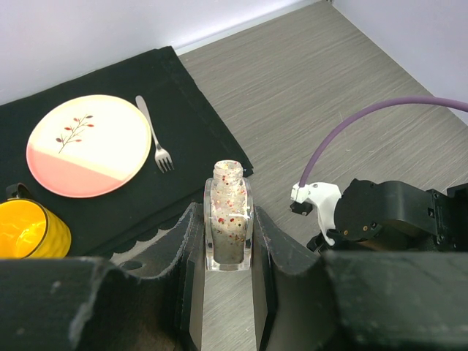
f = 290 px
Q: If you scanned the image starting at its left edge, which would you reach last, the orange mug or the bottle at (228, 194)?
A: the bottle
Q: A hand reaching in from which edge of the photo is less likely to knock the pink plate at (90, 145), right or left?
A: right
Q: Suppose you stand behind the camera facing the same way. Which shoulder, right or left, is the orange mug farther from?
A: right
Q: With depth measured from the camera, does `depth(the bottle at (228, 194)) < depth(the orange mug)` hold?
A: yes
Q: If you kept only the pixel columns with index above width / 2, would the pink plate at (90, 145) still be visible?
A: no
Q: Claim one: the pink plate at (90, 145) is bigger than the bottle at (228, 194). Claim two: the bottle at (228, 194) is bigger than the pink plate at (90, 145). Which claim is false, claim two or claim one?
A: claim two
